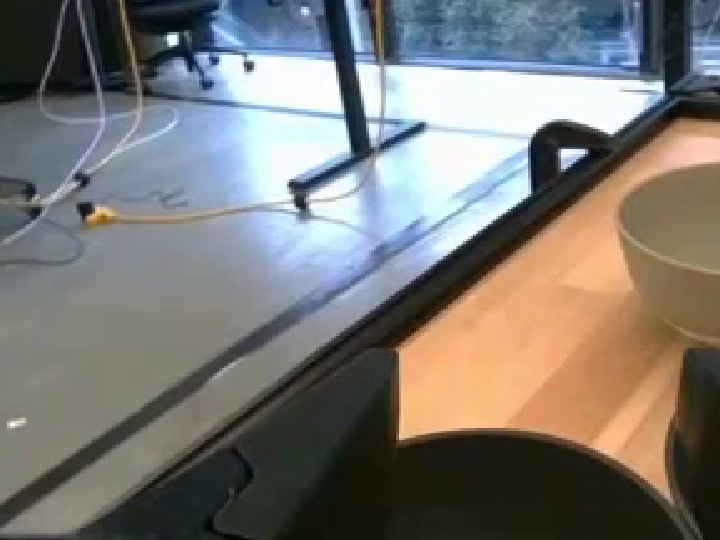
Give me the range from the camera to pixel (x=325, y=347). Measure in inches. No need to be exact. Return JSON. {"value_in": 19}
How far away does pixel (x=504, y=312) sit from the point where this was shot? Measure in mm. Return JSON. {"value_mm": 515}
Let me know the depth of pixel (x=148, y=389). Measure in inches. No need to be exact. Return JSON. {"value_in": 80}
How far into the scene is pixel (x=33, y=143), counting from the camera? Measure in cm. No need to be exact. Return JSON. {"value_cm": 398}
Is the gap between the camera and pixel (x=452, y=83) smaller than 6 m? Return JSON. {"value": true}
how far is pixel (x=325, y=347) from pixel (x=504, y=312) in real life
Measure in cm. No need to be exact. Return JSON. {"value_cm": 12}
